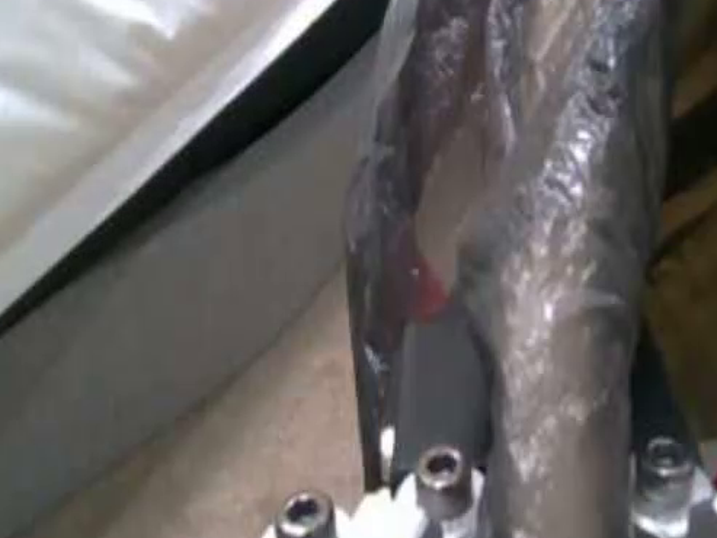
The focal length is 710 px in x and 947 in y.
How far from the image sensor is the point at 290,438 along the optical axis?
76.1 centimetres

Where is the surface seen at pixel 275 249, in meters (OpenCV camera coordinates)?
(-0.091, -0.017, 0.829)

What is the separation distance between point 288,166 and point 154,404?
24.0cm

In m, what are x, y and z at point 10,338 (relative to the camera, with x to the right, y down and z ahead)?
(-0.278, 0.042, 0.611)

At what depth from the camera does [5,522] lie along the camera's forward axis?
0.658 metres

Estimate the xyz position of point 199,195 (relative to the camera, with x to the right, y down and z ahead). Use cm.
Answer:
(-15.4, -5.5, 73.1)

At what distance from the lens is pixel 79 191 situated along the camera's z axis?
0.533m

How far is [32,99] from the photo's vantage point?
1.599 ft

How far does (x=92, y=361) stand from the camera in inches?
26.49

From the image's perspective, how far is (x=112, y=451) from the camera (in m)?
0.719

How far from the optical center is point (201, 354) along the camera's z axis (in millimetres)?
771

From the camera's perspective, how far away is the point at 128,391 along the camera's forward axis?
0.713 metres

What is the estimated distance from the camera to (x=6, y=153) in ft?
1.568

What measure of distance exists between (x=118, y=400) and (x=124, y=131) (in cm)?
23.4

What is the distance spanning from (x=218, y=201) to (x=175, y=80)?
6.37 inches

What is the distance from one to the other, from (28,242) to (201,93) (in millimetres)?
176

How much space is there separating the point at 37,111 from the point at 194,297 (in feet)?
0.898
